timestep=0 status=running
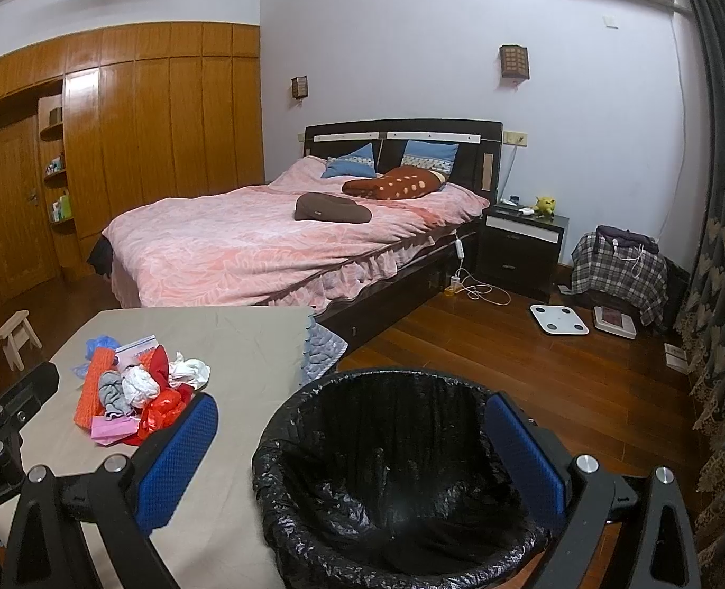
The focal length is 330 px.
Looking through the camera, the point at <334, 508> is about 39.3cm away.
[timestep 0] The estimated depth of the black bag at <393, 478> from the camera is 43.1cm.
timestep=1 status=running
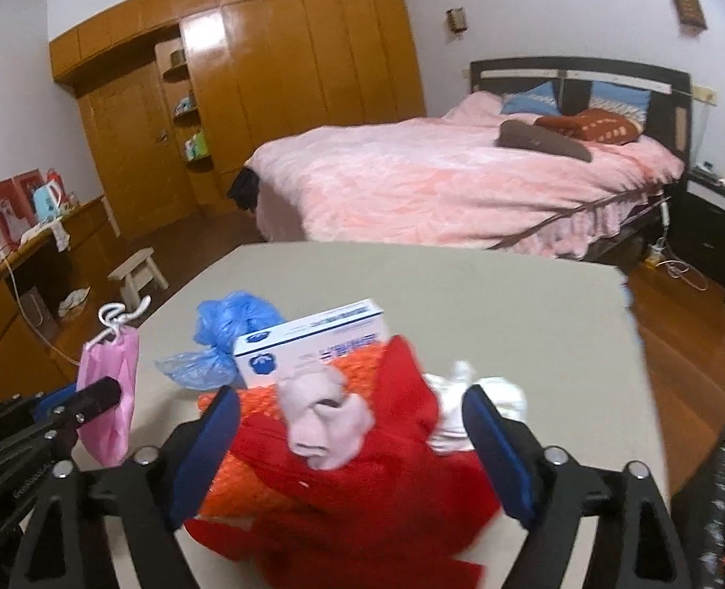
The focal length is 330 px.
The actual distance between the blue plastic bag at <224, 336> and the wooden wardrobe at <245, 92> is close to 299.3cm.
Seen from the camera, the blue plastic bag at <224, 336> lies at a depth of 22.5cm.
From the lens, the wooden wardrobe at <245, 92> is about 237.7cm away.
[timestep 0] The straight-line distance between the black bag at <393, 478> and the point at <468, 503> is 12.1cm.
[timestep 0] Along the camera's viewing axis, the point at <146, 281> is 77.7cm out.
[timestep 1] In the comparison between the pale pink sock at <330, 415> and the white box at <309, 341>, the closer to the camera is the pale pink sock.
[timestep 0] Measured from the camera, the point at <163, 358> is 41.8cm away.
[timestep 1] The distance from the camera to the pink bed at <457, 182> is 63.2cm.
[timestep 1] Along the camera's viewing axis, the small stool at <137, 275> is 149.5cm out.
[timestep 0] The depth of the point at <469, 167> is 200.1cm.
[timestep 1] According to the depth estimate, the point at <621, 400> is 17.4cm from the camera.
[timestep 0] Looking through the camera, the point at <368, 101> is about 241.8cm away.
